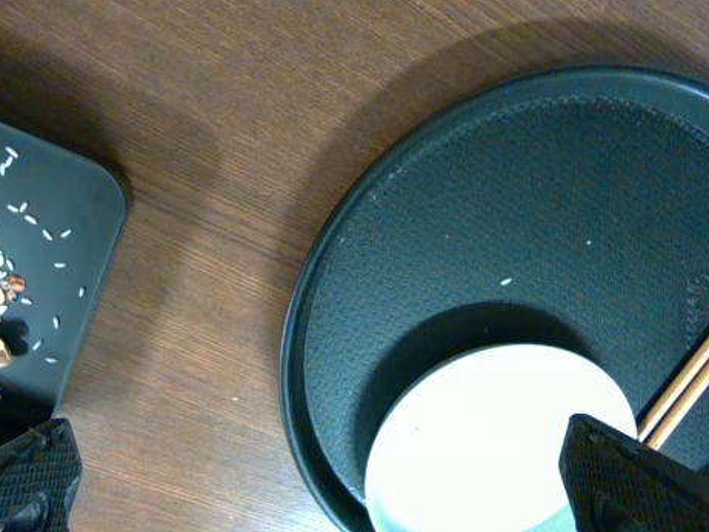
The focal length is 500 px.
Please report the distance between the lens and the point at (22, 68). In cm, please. 25.4 cm
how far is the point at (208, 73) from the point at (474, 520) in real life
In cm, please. 35.3 cm
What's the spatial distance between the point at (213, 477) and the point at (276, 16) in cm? 29.2 cm
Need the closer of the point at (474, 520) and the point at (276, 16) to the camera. The point at (276, 16)
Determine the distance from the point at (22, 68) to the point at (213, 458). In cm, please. 26.0 cm
